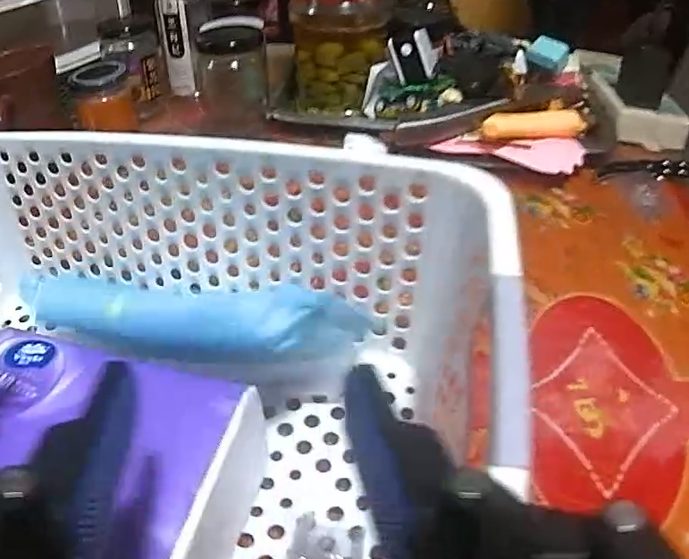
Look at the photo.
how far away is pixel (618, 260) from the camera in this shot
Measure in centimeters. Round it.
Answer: 38
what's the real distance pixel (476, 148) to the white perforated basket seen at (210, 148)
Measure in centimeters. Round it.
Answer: 28
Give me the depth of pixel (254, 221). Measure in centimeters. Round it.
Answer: 27
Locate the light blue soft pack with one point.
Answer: (192, 313)
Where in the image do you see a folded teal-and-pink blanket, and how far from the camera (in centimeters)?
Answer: not in frame
